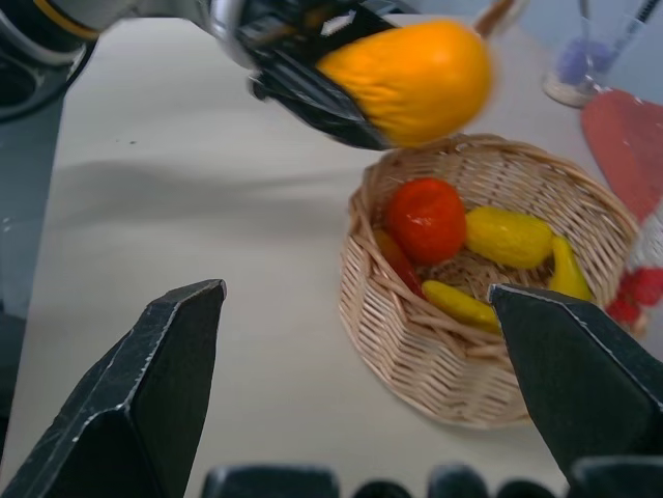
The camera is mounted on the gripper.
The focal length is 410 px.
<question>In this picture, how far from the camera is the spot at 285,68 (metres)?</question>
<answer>0.175 m</answer>
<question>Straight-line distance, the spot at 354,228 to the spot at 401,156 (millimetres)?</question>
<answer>88 mm</answer>
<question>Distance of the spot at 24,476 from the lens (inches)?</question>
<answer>2.0 in</answer>
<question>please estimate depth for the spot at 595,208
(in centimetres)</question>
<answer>29.3 cm</answer>
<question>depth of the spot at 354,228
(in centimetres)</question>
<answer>25.3 cm</answer>
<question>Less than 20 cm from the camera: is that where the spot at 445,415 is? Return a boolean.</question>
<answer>False</answer>
